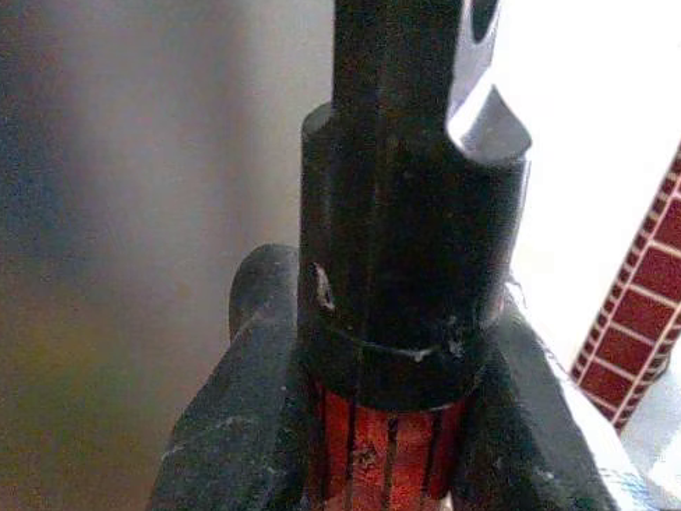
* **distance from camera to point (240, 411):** 6.1cm
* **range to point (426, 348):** 6.1cm
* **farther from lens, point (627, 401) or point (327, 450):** point (627, 401)
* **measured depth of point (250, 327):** 7.5cm
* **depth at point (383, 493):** 7.4cm
